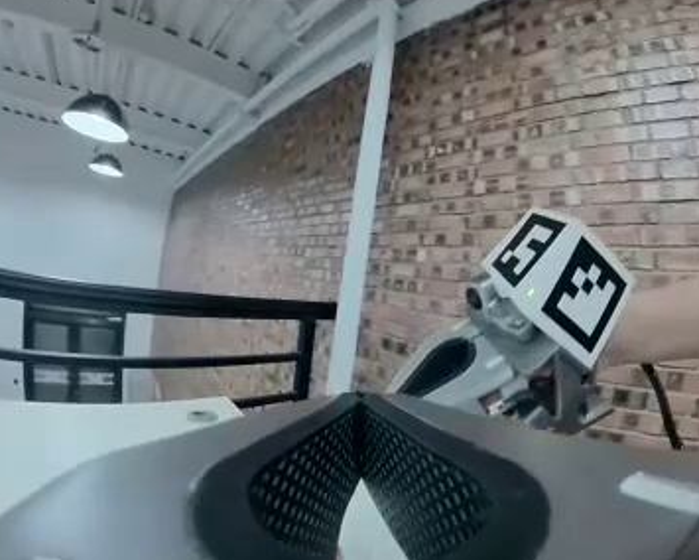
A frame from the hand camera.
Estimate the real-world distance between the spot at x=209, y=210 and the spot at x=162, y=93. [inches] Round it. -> about 64 inches
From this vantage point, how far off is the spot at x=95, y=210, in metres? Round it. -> about 3.98 metres
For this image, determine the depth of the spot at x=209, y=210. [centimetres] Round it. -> about 317 centimetres
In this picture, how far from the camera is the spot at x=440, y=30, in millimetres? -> about 1094 millimetres
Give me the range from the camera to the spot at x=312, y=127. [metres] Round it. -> about 1.79 metres
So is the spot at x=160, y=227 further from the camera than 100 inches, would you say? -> yes
